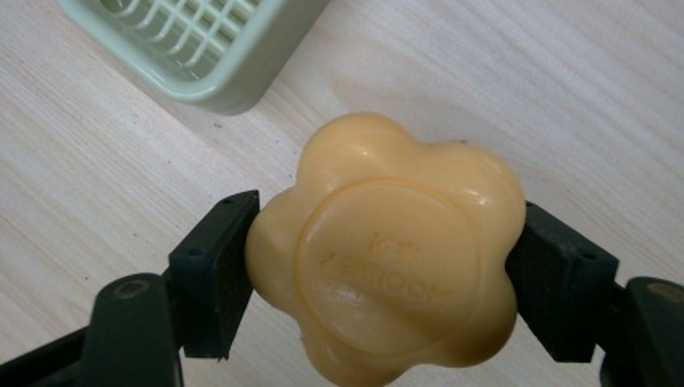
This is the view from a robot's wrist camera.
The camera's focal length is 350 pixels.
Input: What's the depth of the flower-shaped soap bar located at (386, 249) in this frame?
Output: Roughly 6.9 cm
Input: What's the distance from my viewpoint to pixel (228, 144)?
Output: Roughly 16.5 cm
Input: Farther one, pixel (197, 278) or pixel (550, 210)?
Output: Pixel (550, 210)
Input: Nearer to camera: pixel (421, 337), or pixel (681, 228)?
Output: Pixel (421, 337)
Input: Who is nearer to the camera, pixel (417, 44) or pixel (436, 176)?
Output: Pixel (436, 176)
